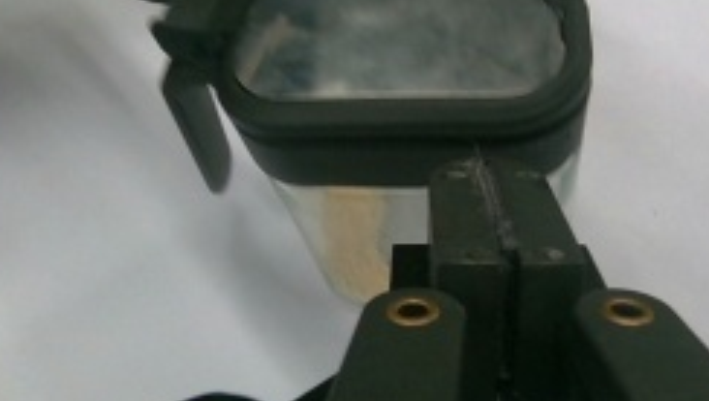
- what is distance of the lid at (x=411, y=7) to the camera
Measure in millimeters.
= 141
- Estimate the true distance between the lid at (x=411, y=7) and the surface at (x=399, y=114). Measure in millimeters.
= 31
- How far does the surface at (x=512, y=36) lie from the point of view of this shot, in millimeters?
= 131
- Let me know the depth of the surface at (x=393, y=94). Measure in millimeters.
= 129
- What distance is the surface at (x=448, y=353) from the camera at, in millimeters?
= 63
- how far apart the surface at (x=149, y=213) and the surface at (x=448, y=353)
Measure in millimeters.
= 186
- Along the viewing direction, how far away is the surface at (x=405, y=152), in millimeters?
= 126
